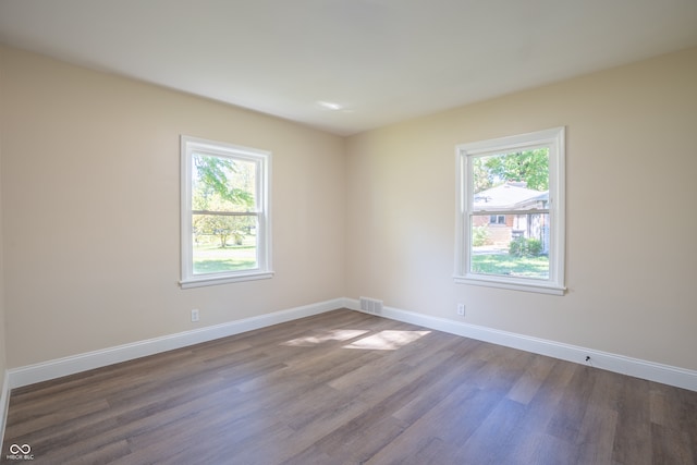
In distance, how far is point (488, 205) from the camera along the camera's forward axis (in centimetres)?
384

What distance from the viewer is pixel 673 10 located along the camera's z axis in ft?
7.10

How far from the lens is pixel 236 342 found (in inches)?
145

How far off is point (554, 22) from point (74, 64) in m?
3.78

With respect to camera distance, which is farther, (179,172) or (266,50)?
(179,172)

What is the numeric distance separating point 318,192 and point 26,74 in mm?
3155

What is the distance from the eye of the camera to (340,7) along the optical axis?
2133 millimetres

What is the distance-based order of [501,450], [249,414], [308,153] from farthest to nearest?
[308,153] > [249,414] > [501,450]

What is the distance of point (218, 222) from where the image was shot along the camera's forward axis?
3.88 metres

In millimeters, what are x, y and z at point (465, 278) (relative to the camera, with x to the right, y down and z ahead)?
(1358, 531, 3898)

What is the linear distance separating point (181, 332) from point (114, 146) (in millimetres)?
1934

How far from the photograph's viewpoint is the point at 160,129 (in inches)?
132

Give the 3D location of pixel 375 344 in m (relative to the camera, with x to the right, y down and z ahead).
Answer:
(0.29, 1.22, 3.65)

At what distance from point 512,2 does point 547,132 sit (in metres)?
1.60

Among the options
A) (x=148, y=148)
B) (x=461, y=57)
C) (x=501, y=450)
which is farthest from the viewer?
(x=148, y=148)

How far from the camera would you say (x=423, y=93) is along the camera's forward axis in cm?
348

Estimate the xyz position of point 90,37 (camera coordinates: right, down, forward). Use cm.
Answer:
(-188, -142, 245)

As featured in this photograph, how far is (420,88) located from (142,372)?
369cm

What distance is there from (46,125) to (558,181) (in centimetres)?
455

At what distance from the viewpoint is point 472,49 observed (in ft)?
8.61

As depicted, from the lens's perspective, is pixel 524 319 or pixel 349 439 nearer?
pixel 349 439

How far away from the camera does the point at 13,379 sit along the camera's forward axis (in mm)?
2605
